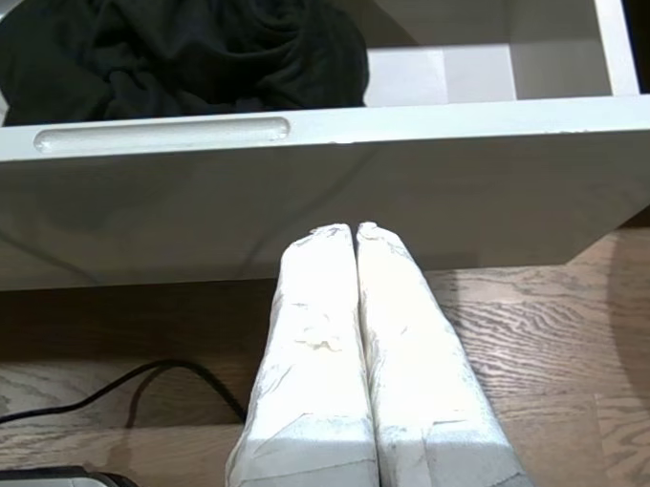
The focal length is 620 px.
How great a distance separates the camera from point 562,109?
0.295 meters

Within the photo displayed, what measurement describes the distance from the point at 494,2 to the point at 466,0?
0.023m

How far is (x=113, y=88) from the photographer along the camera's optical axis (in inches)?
16.03

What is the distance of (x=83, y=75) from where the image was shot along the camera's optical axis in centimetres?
41.8

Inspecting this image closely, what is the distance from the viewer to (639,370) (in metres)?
0.815

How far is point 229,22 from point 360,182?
5.45 inches

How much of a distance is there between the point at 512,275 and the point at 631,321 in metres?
0.166

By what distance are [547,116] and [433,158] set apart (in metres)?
0.055

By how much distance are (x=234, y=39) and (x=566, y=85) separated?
0.217 m

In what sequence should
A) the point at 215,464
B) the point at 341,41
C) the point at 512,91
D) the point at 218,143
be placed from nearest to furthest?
the point at 218,143 < the point at 341,41 < the point at 512,91 < the point at 215,464

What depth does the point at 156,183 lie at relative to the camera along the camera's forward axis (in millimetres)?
317

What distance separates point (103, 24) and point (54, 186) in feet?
0.480

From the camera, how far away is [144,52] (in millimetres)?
393

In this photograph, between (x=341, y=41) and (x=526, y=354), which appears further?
(x=526, y=354)

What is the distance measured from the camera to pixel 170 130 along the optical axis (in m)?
0.289

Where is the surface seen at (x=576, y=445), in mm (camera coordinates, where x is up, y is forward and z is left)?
(-259, 783, -322)

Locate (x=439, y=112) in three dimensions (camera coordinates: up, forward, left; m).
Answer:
(0.061, 0.294, -0.053)

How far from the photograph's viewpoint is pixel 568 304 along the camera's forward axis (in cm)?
84.3

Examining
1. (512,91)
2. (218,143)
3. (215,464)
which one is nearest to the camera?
(218,143)

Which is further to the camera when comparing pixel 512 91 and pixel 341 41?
pixel 512 91

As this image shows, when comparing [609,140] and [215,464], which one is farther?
[215,464]

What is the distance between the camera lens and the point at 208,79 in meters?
0.381

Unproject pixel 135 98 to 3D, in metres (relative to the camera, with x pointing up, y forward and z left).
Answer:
(0.094, 0.401, 0.124)
